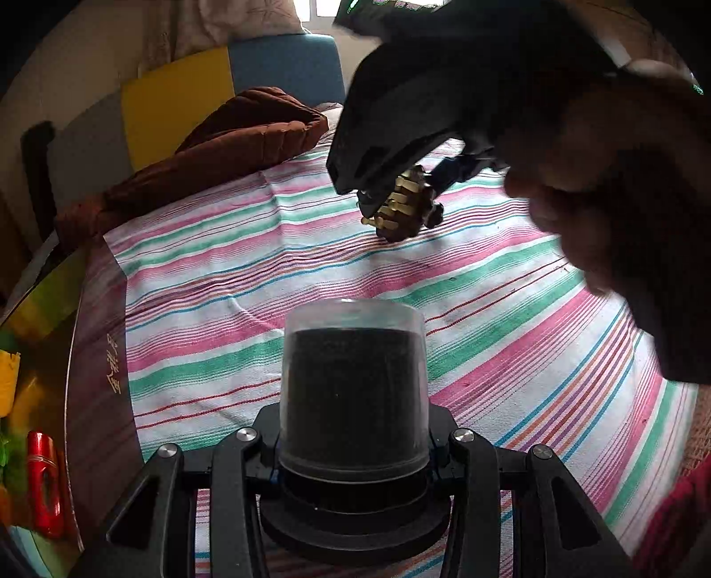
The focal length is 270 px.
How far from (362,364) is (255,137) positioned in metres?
0.36

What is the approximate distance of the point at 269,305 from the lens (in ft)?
0.54

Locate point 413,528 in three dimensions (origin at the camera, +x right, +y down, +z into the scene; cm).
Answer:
(1.7, 6.1, 5.7)

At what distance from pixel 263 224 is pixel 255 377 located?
157 millimetres

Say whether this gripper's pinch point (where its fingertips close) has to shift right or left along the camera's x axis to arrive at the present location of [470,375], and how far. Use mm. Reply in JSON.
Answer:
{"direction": "right", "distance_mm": 60}

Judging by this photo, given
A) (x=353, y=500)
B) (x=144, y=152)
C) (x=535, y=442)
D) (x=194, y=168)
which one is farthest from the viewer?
(x=144, y=152)

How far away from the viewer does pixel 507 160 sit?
67 millimetres

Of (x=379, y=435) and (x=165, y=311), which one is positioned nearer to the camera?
(x=379, y=435)

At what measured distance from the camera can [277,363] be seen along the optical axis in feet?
0.45

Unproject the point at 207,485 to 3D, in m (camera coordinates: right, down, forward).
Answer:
(-0.045, 0.054, 0.063)

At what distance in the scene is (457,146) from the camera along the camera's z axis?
415mm

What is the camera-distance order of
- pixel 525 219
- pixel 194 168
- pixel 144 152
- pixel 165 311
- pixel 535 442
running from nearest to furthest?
pixel 535 442, pixel 165 311, pixel 525 219, pixel 194 168, pixel 144 152

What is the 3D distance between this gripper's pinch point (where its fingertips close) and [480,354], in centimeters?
7.1

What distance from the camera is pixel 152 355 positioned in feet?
0.45

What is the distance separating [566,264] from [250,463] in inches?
10.68

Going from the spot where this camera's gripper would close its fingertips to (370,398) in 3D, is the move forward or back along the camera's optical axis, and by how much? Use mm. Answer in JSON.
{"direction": "back", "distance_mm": 61}

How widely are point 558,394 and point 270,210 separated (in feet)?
0.92

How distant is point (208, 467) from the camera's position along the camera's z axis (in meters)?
0.07

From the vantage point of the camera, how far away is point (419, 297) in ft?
0.55

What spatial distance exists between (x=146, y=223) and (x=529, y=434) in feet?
1.40

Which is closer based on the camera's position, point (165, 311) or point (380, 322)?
point (380, 322)

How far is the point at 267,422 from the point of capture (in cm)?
9.0

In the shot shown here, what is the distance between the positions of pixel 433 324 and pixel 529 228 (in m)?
0.18

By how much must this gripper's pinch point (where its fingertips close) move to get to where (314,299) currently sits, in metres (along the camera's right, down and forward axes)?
(-0.024, -0.042, 0.037)

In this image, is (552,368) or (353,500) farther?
(552,368)

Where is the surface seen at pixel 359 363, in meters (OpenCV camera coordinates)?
(0.002, 0.014, 0.072)

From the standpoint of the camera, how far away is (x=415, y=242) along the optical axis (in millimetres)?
208
